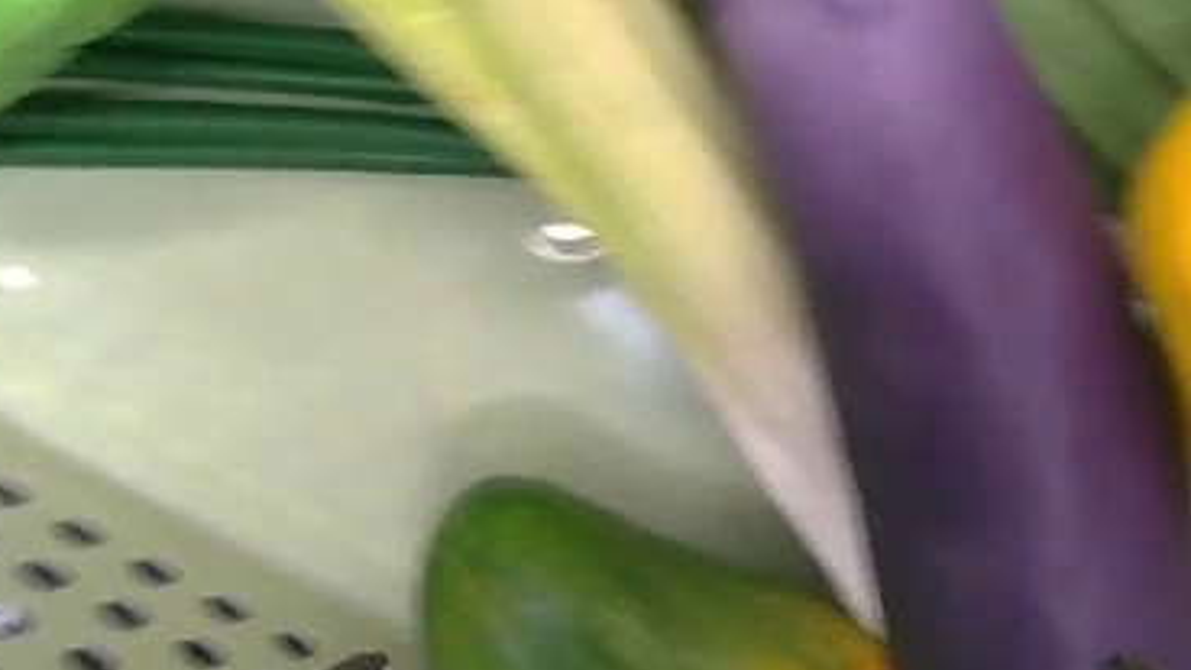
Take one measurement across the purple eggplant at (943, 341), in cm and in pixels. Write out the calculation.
Real size ≈ 3.8 cm
Edge pixels: (829, 375), (1124, 289)
Apparent size = √((1124 − 829)² + (375 − 289)²) = 307 px
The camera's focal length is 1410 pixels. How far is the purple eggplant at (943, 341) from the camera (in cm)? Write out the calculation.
Depth = focal length × real size ÷ apparent size = 1410 × 3.8 ÷ 307 = 17.5 cm
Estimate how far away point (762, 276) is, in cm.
19.3
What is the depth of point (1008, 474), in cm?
17.4
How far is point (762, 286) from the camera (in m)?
0.194
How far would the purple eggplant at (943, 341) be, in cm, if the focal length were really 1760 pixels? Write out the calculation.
Depth = focal length × real size ÷ apparent size = 1760 × 3.8 ÷ 307 = 21.8 cm
